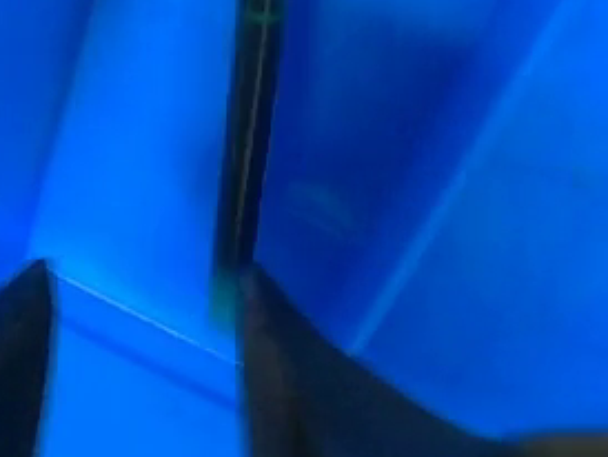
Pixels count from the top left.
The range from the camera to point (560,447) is 3.6 centimeters.
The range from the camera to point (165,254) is 22.8 centimeters.
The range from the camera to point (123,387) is 22.1 centimeters.
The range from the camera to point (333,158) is 20.2 centimeters.
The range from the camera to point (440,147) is 17.1 centimeters.
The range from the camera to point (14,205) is 20.7 centimeters.
